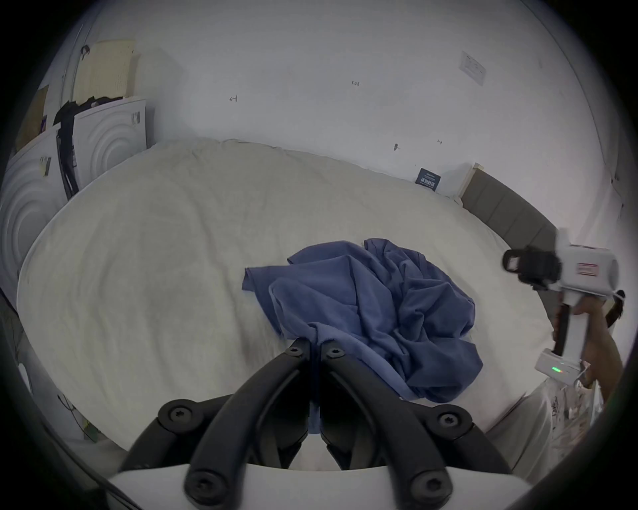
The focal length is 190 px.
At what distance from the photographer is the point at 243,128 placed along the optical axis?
0.878 meters

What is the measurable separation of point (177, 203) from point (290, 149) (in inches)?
32.40

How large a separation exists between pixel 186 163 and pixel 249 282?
59.5 cm

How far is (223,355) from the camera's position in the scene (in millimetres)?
180

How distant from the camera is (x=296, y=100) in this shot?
2.583ft

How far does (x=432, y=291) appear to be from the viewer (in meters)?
0.250

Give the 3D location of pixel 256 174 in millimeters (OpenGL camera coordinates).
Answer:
(-196, 255, -538)

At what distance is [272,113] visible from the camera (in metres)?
0.834

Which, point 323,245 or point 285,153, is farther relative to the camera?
point 285,153

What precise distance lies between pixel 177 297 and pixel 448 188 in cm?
153.3

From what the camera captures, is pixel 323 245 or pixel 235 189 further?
pixel 235 189

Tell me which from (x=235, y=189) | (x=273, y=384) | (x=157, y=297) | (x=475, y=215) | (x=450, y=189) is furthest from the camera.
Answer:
(x=450, y=189)

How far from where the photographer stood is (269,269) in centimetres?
26.7

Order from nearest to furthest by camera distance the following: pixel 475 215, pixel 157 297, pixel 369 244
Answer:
pixel 157 297, pixel 369 244, pixel 475 215

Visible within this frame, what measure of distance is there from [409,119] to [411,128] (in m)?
0.056

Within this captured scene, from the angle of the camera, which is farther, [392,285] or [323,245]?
[323,245]

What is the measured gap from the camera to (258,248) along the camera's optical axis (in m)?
0.313

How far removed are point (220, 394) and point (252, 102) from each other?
1212mm

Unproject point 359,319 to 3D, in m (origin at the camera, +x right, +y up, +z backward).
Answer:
(0.052, -0.083, -0.234)

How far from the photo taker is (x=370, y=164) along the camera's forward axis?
1.037 metres

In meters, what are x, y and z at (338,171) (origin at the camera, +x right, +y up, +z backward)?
(0.083, 0.369, -0.767)

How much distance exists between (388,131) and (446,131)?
0.409 meters

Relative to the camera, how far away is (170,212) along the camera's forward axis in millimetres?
321
